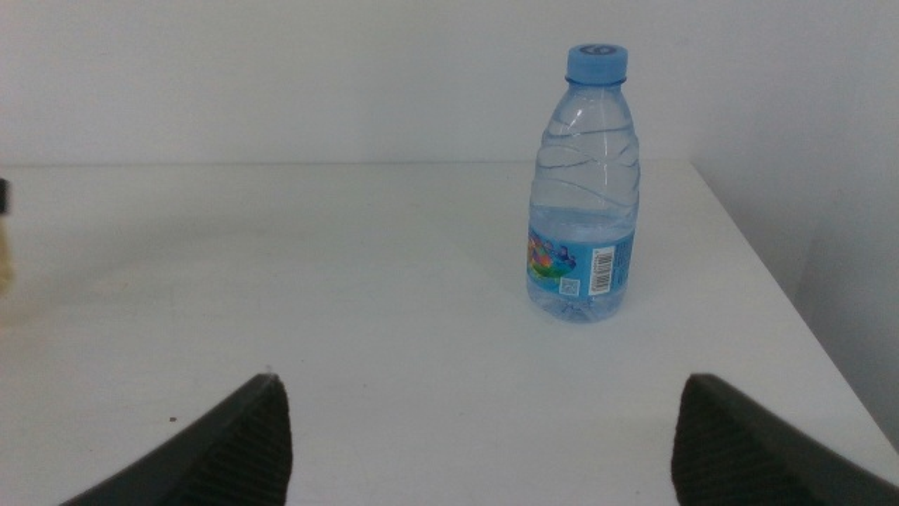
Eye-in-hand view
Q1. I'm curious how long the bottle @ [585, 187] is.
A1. 0.163 m.

